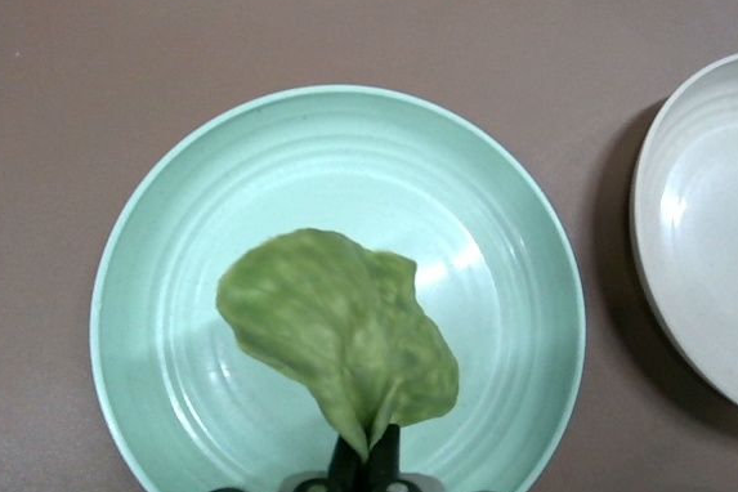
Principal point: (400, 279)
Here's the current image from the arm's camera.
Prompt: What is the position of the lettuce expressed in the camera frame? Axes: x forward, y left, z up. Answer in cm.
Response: (13.4, 1.6, -1.6)

